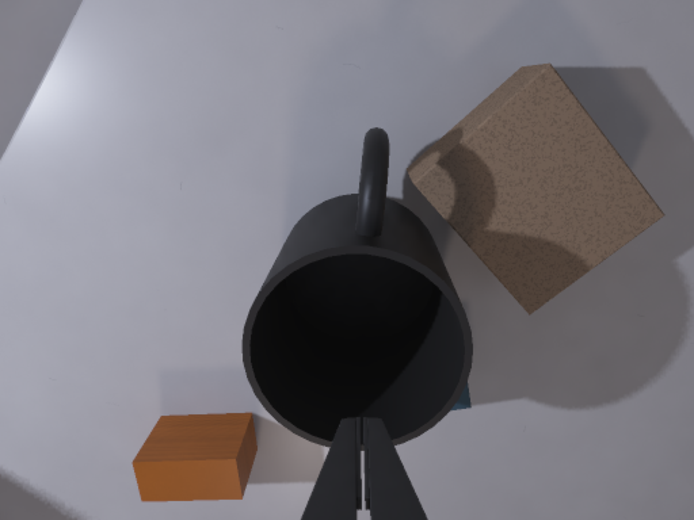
Q: Give me the depth of the box @ (534, 187). Use centimetres. Digits only.
A: 21.7
Q: Give me the depth of the block @ (197, 458). Use centimetres. Digits only.
A: 27.2
Q: Give me the depth of the mug @ (358, 318). Use centimetres. Digits only.
A: 28.1
Q: Give me the depth of the point at (526, 133). Use centimetres. Digits only.
A: 21.0
Q: Give me the depth of the point at (515, 226). Use centimetres. Digits only.
A: 22.3
Q: Give me the depth of the point at (233, 337). Use centimetres. Digits only.
A: 29.2
